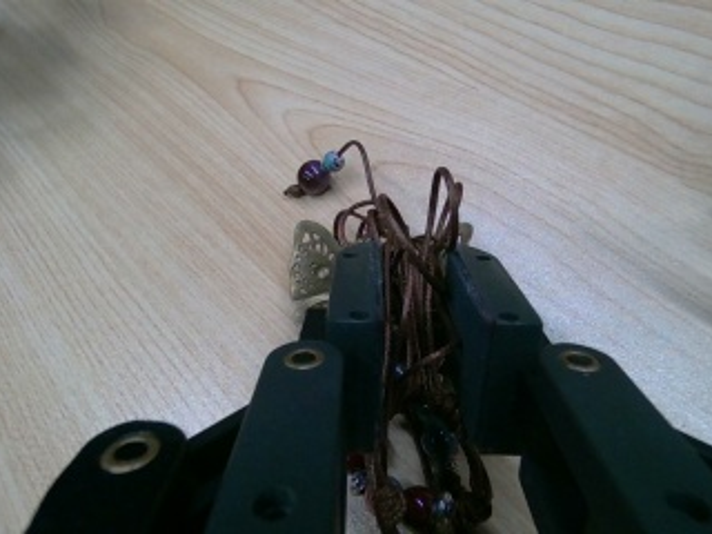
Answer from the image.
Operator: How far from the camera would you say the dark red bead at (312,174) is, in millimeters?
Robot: 144 mm
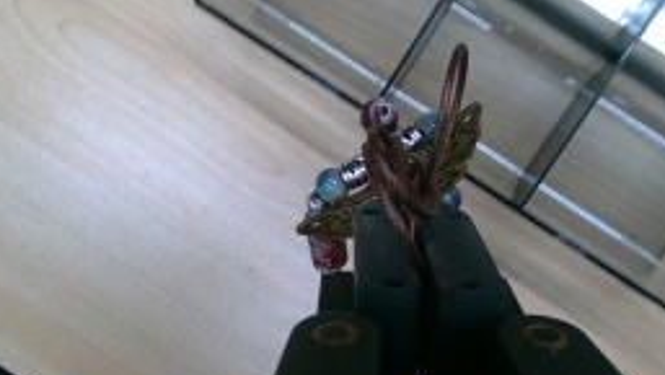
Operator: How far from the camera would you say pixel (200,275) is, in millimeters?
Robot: 228 mm
